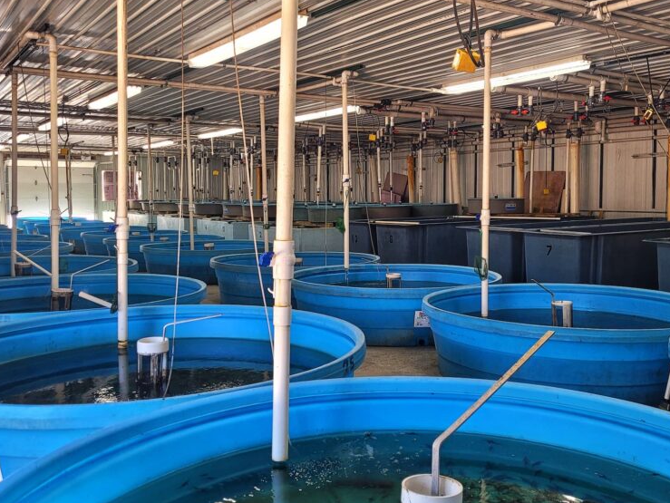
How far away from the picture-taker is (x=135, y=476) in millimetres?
2328

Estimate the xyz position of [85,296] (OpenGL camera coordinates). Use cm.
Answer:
(-158, -29, -413)

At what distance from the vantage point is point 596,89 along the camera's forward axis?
10210 mm

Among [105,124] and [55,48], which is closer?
[55,48]

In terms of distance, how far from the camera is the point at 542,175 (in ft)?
53.7

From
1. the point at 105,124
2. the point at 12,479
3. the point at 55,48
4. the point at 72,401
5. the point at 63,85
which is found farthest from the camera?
the point at 105,124

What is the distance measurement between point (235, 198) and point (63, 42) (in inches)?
616

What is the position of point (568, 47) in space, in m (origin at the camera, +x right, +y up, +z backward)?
(3.10, 2.70, -8.16)

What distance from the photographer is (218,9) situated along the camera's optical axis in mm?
6488

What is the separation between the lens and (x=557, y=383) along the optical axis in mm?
4286

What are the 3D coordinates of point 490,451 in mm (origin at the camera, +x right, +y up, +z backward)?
(662, -849, -2671)

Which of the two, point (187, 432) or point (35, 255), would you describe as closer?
point (187, 432)

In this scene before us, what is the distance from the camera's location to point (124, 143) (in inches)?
163

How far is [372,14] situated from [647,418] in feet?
17.7

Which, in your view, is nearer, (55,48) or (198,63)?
(55,48)

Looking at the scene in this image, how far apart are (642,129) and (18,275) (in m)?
14.0

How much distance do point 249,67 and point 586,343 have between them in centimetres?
565

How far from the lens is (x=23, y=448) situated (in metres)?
2.81

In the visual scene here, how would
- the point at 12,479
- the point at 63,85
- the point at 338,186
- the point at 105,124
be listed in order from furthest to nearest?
the point at 338,186, the point at 105,124, the point at 63,85, the point at 12,479

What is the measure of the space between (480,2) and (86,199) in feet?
84.5

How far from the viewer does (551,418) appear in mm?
2719

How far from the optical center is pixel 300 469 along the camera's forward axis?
8.17 ft

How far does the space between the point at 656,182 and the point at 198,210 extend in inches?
474
